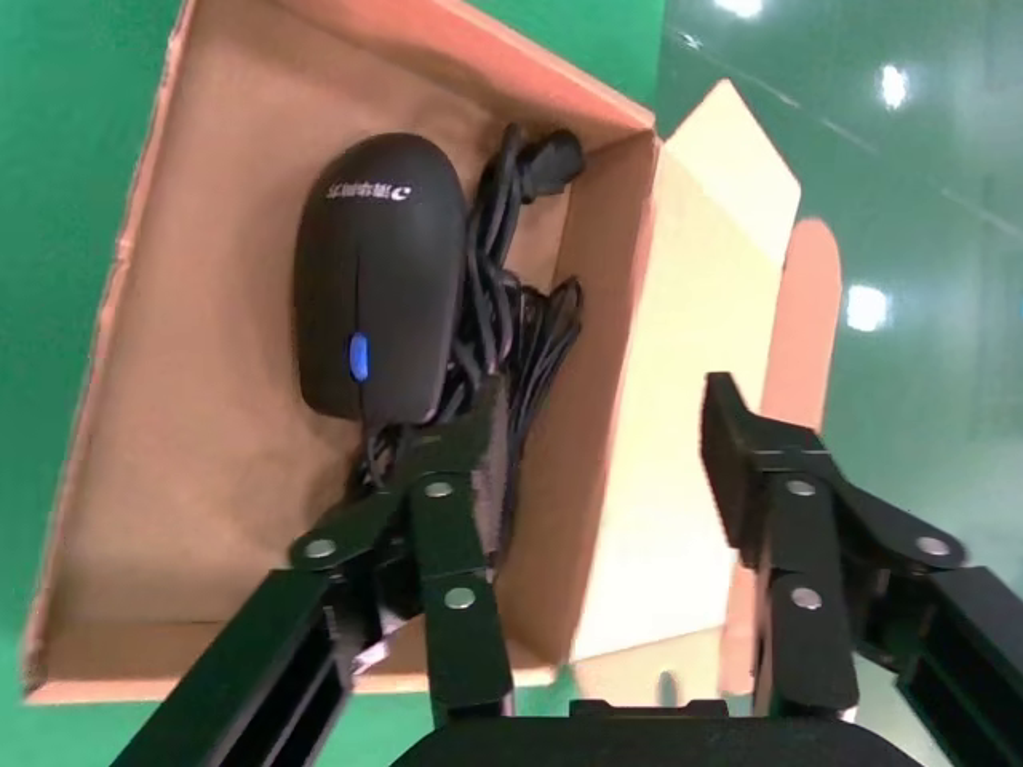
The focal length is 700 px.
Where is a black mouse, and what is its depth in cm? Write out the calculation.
Position in the image: (381, 251)
Edges: (358, 419), (396, 135)
Apparent span = sqrt((396 - 358)^2 + (419 - 135)^2) = 287 px
Real span ≈ 8.7 cm
Depth = focal length * real span / apparent span = 700 * 8.7 / 287 = 21.2 cm
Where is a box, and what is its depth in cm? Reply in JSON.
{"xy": [206, 464], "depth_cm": 20.1}
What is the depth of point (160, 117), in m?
0.180
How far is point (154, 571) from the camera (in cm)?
19.4
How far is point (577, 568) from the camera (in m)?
0.245
